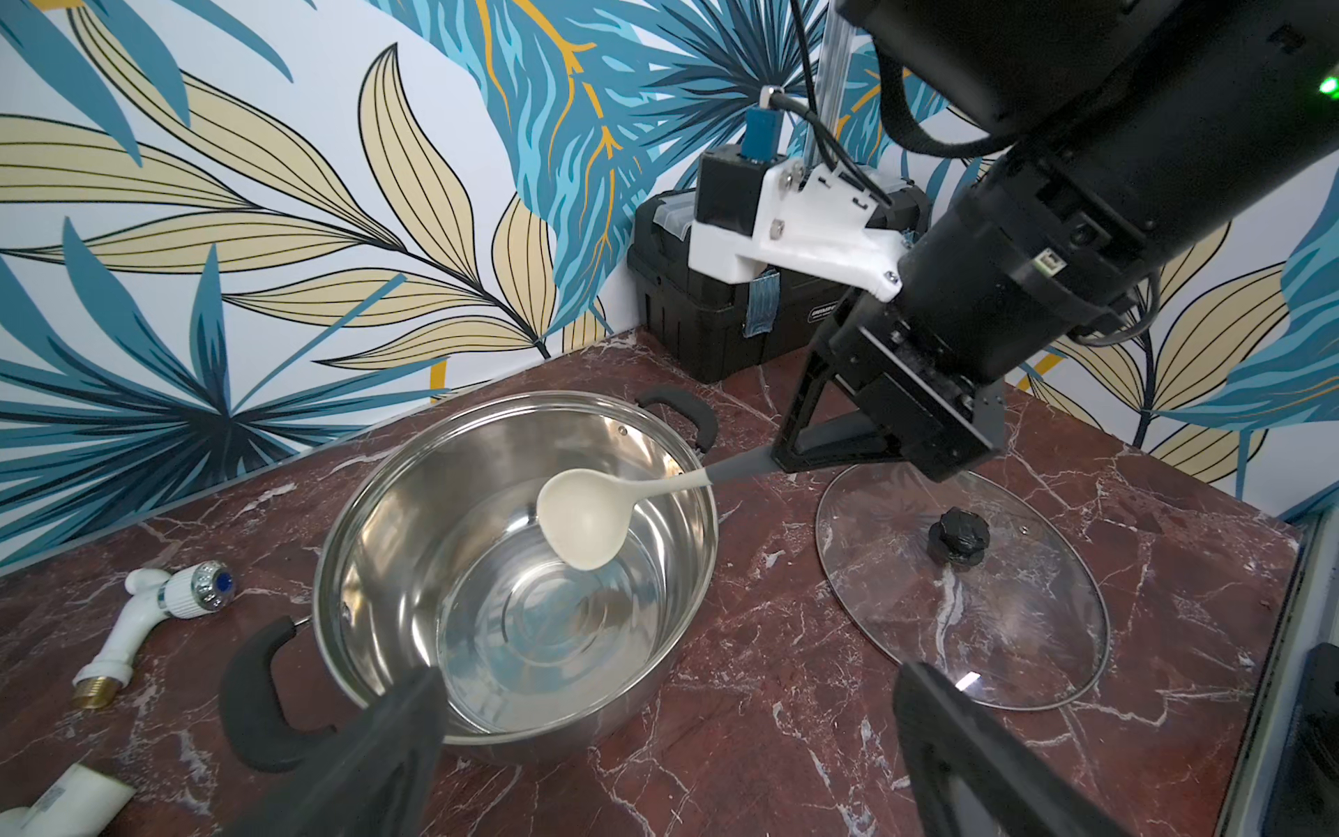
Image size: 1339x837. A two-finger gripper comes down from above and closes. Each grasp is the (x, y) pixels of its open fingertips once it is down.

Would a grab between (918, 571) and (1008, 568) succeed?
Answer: No

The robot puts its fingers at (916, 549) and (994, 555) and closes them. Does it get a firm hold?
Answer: Yes

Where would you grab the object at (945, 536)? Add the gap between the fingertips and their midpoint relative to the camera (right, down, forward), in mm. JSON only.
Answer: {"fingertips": [[918, 524], [991, 573]], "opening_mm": 66, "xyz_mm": [261, 112, 430]}

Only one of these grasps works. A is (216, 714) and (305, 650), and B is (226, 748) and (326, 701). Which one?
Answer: B

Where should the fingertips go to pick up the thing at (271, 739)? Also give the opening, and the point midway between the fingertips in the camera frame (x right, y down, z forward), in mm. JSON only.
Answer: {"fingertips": [[230, 767], [324, 697]], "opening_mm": 43, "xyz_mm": [-207, 157, 249]}

